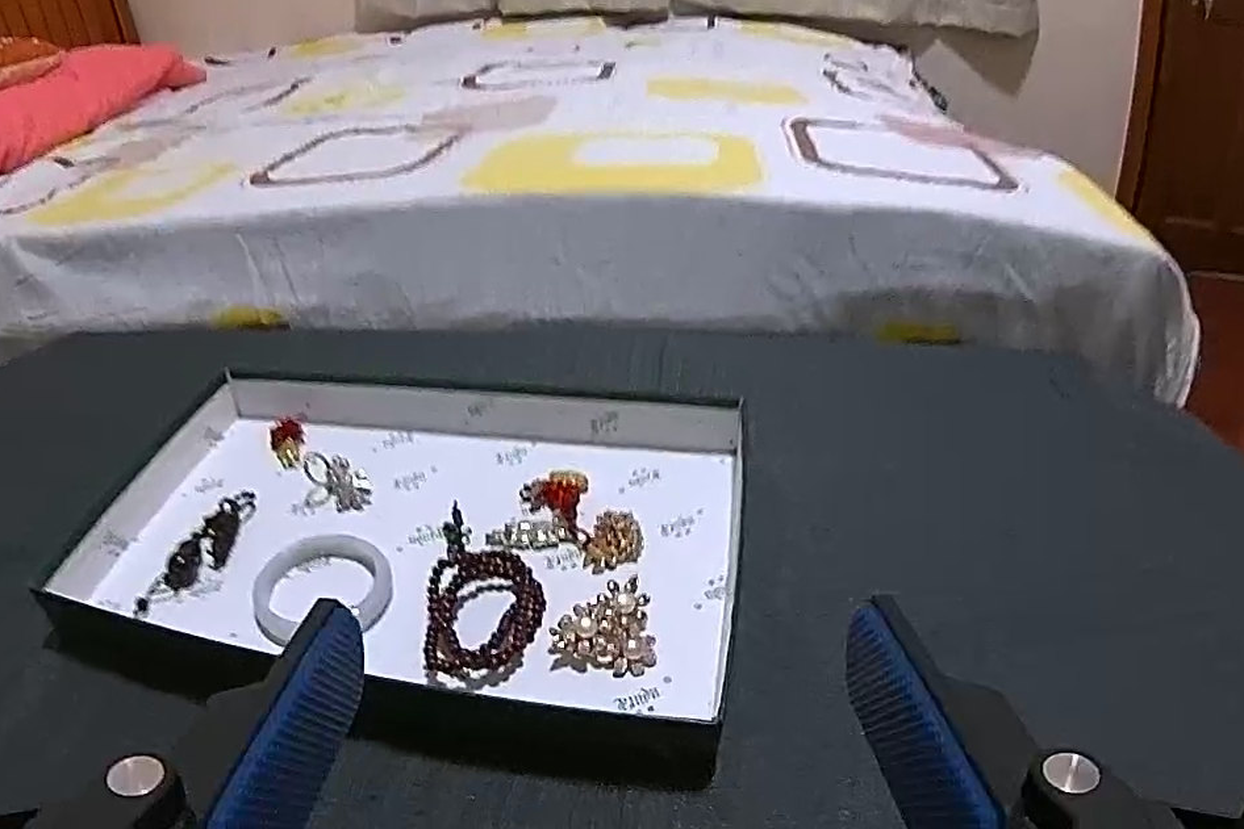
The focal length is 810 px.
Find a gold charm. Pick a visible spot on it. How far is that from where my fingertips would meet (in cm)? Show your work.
Where the fingertips would meet: at (612, 628), depth ≈ 12.9 cm
Gold charm: at (602, 633), depth ≈ 33.3 cm
Ahead = object depth - fingertip depth = 33.3 - 12.9 = 20.4 cm
Right of the fingertips ≈ -0.2 cm
Down from the fingertips ≈ 6.0 cm
Straight-line distance = √(ahead² + right² + down²) = √(20.4² + (-0.2)² + 6.0²) = 21.3 cm
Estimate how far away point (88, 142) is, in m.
1.120
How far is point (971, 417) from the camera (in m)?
0.490
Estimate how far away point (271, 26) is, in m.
1.918
